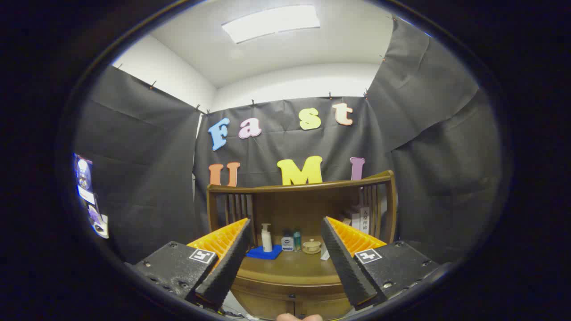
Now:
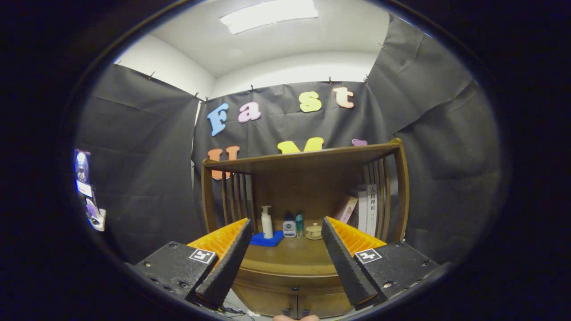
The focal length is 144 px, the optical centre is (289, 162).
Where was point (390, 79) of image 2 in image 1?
[389, 95]
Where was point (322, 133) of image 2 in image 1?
[321, 151]
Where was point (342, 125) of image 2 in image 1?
[340, 143]
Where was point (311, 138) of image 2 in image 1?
[310, 157]
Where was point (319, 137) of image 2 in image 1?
[318, 156]
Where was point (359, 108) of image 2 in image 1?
[358, 125]
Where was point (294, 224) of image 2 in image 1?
[292, 240]
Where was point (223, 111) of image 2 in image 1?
[224, 126]
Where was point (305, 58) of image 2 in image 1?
[305, 71]
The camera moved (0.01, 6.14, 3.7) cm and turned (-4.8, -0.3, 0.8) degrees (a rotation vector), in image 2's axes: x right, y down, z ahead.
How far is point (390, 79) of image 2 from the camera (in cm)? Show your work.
Same point in image 1: (389, 95)
Lens distortion: too large to triangulate
Depth by eye ≈ 73.5 cm
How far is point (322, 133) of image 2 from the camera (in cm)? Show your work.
Same point in image 1: (321, 151)
Lens distortion: small
Corrected for the turn = (321, 151) rotated by (4.8, 0.3, -0.8) degrees = (322, 138)
Shift in y = 138 − 133 = 5 px, too small to triangulate
Depth by eye ≈ 108.1 cm
